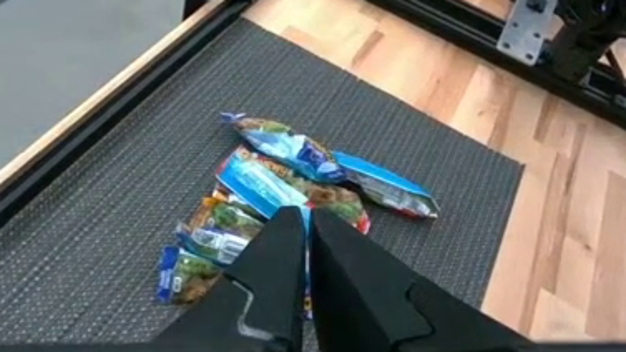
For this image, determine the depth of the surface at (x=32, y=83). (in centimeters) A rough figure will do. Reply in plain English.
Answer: Along the camera's viewing axis, the surface at (x=32, y=83) is 150 centimeters out.
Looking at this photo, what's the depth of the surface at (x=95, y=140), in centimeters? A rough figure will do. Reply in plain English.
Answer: In camera coordinates, the surface at (x=95, y=140) has a depth of 47 centimeters.
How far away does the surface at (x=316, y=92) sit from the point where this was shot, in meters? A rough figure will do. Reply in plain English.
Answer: In this image, the depth of the surface at (x=316, y=92) is roughly 0.58 meters.
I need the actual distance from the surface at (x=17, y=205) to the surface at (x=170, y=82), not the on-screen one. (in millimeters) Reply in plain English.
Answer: The direct distance between the surface at (x=17, y=205) and the surface at (x=170, y=82) works out to 195 millimeters.
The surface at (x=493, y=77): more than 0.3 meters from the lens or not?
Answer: yes
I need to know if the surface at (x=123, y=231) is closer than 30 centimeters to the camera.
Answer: no
